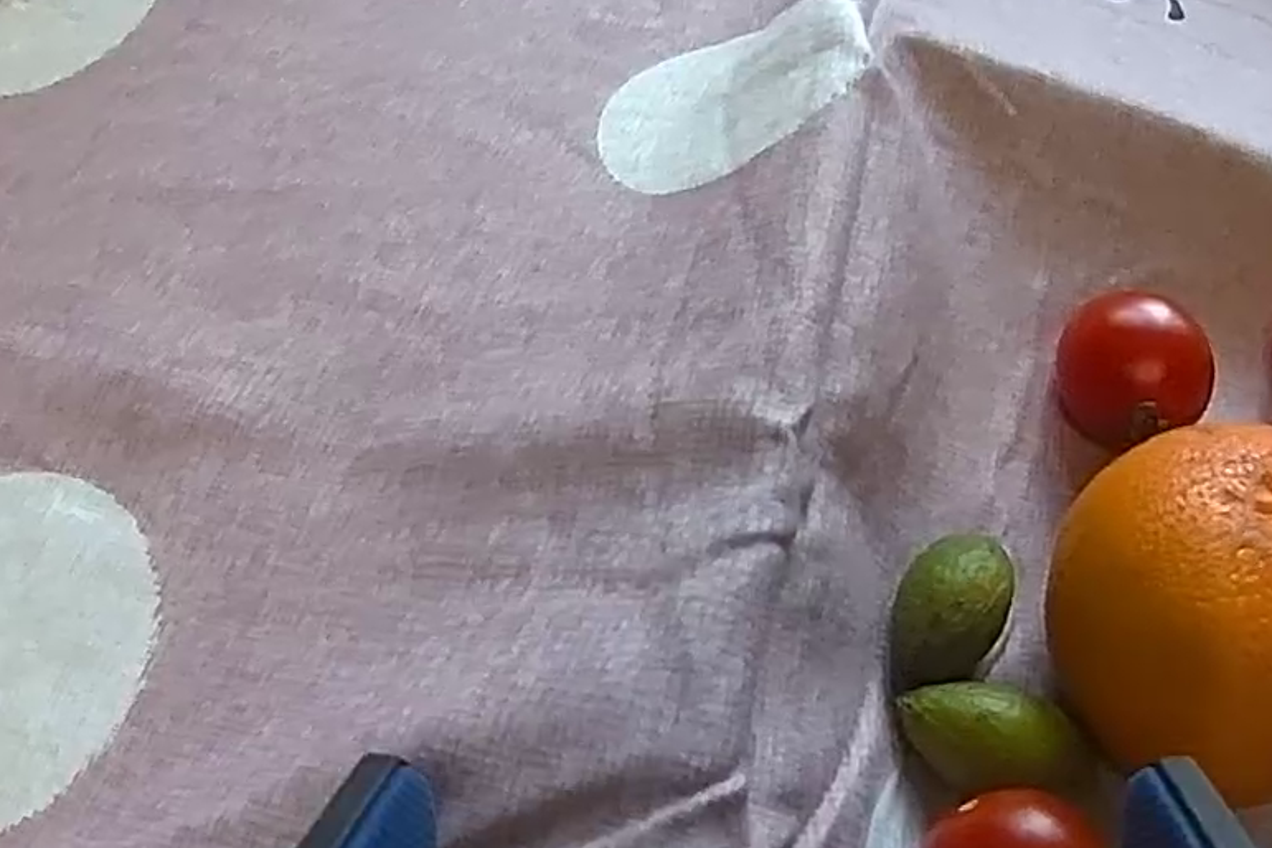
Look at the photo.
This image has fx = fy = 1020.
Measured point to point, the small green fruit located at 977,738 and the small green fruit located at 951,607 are 2.1 centimeters apart.
